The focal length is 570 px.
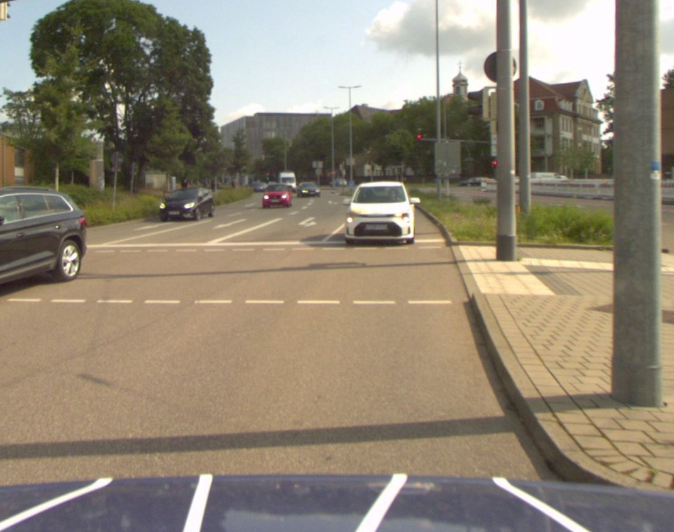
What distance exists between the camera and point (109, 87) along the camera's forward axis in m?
48.0

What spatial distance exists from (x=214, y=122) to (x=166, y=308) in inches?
2012

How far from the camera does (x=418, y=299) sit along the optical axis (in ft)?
26.8

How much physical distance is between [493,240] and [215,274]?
6465 millimetres

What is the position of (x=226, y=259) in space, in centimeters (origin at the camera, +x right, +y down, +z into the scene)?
(-237, -12, 1170)

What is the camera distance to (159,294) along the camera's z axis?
8845 millimetres

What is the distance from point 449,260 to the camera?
38.8ft

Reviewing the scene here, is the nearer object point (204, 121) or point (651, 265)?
point (651, 265)

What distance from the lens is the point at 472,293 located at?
340 inches

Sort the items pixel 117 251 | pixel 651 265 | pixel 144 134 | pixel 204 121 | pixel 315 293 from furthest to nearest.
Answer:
pixel 204 121, pixel 144 134, pixel 117 251, pixel 651 265, pixel 315 293

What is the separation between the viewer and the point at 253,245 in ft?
46.0

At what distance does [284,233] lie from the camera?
54.9ft

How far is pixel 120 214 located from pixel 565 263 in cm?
1735

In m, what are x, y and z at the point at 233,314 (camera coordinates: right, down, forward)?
(-1.35, 0.60, 7.15)

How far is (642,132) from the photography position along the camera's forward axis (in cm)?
4640

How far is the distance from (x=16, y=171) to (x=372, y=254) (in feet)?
122

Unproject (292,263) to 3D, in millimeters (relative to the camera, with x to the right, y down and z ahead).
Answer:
(-956, -54, 11231)

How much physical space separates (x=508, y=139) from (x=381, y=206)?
53.9 m

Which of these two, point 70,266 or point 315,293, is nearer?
point 315,293

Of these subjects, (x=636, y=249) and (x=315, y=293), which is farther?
(x=636, y=249)

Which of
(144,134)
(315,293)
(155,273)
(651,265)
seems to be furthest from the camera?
(144,134)

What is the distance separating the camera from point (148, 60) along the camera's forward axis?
178ft

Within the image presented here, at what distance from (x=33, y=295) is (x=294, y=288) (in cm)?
424
